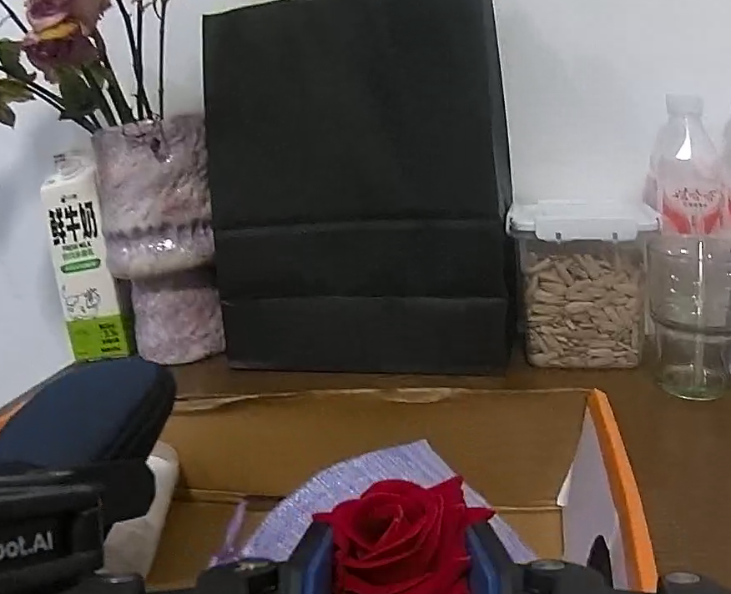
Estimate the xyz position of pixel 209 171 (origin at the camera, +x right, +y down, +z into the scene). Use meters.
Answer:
(-0.142, -0.117, 0.549)

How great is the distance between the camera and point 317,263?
1.760 feet

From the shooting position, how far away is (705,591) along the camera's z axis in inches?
2.95

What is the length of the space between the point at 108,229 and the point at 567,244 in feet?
1.41

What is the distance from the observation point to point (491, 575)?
0.325ft

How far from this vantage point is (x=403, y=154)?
0.49 m

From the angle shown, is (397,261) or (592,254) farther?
(397,261)

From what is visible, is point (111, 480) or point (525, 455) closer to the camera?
point (111, 480)

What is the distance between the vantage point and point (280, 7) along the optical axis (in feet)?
1.63

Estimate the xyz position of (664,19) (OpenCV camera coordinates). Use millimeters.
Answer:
(270, -270, 491)

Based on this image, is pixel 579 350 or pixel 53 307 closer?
pixel 579 350

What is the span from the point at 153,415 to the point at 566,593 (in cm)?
16.7

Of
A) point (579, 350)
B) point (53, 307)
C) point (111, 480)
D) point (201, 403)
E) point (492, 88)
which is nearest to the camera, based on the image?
point (111, 480)

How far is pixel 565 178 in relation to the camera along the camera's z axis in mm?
565

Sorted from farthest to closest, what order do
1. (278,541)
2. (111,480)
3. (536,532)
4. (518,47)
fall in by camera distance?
(518,47) → (536,532) → (278,541) → (111,480)

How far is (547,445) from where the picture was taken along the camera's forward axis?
0.30 metres

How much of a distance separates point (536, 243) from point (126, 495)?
0.38m

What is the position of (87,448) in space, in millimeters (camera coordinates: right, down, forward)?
(-90, 45, 180)

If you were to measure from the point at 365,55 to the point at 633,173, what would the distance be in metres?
0.27

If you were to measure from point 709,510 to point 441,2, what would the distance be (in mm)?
401

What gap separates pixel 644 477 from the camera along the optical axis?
330 mm

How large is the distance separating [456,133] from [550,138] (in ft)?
0.46

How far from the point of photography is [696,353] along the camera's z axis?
0.42 m
